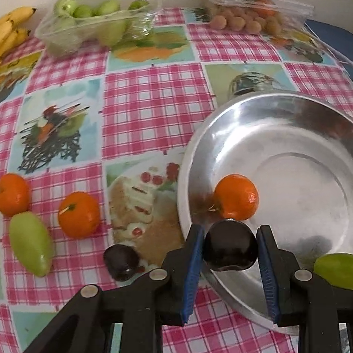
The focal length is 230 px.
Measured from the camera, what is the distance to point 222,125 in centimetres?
19.8

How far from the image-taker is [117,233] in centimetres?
18.2

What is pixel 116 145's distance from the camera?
0.22 metres

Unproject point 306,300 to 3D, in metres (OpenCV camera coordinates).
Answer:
(0.041, 0.043, 0.061)

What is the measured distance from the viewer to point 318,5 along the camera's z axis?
340 millimetres

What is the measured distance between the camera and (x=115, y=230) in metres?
0.18

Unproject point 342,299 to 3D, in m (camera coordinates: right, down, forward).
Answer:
(0.055, 0.045, 0.057)

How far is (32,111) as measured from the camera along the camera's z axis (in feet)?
0.78

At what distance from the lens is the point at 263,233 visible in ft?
0.34

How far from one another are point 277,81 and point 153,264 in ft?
0.84

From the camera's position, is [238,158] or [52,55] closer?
[238,158]

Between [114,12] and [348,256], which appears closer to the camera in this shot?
[348,256]

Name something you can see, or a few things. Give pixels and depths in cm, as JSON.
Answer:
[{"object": "dark plum", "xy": [230, 250], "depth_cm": 10.4}, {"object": "green mango", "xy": [342, 271], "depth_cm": 13.3}, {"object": "steel bowl", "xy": [298, 116], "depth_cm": 21.7}, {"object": "orange mandarin", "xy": [236, 197], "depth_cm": 16.2}]

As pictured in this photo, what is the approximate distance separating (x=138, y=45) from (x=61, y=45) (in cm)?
11.1

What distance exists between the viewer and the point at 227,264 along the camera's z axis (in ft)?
0.35

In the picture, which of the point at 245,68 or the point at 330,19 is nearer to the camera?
the point at 245,68

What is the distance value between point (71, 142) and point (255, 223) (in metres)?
0.19

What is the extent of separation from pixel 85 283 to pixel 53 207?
0.07m
